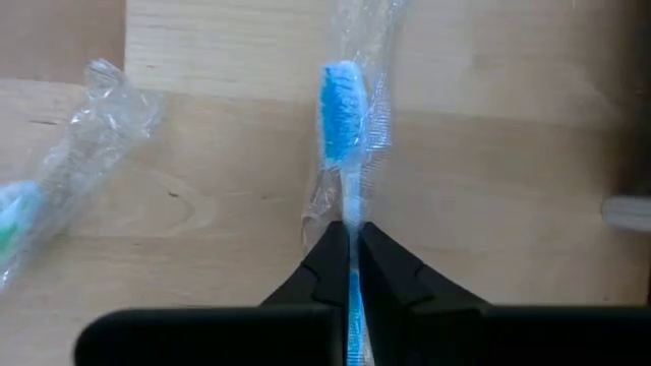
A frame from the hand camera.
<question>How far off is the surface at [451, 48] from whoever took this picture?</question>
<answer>Maybe 0.108 meters.</answer>
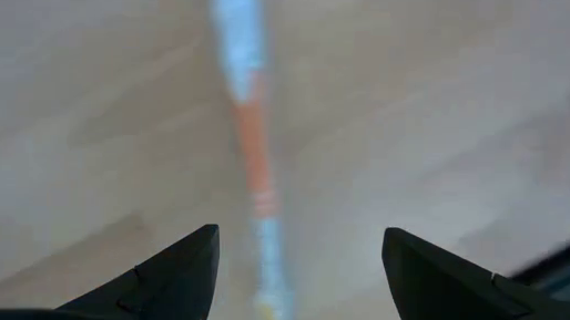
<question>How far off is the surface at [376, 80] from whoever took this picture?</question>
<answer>Maybe 0.150 meters.</answer>
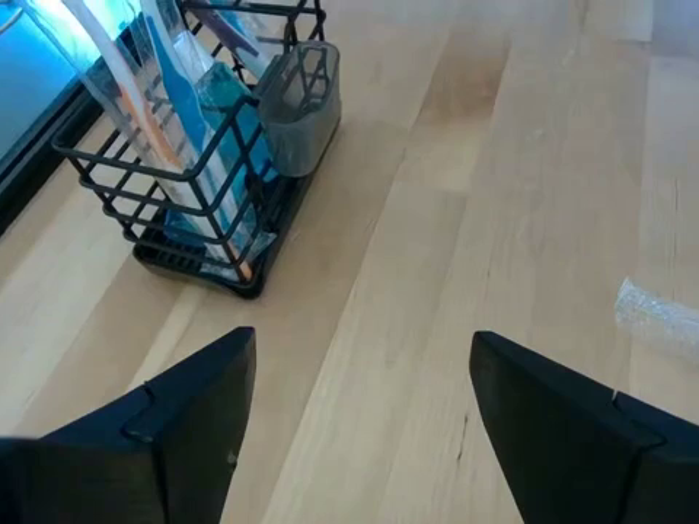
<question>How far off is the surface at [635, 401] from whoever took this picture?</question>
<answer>Maybe 0.075 meters.</answer>
